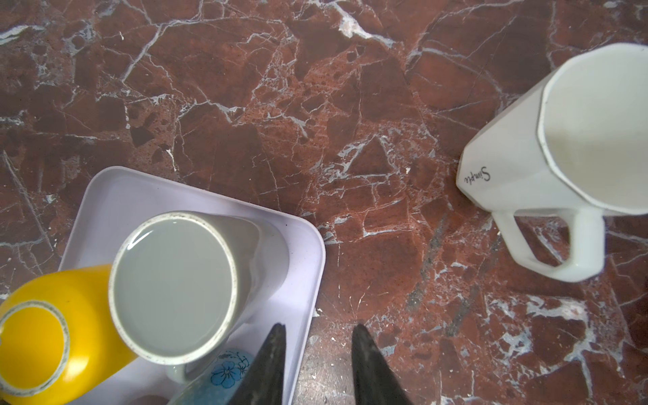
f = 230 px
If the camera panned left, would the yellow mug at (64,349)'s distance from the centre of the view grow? no
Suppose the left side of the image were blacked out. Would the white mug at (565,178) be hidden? no
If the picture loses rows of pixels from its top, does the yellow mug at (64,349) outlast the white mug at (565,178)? yes
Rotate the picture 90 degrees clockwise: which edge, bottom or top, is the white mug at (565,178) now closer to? bottom
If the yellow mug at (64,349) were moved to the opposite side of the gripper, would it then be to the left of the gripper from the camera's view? no
